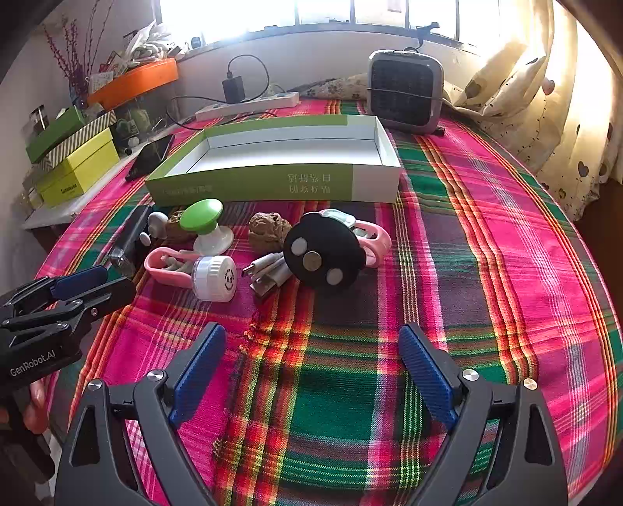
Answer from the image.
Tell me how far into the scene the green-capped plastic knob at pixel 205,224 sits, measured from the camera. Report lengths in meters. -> Around 0.144 meters.
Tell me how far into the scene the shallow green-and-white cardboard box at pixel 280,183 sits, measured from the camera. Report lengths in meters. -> Around 0.186 meters.
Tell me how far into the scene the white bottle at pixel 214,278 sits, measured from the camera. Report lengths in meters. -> Around 0.122 meters.
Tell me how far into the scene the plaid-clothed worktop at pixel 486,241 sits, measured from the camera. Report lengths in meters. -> Around 0.155 meters.
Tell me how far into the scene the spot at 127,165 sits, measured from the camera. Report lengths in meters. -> Around 0.356 meters.
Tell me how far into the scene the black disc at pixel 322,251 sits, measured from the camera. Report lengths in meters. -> Around 0.126 meters.
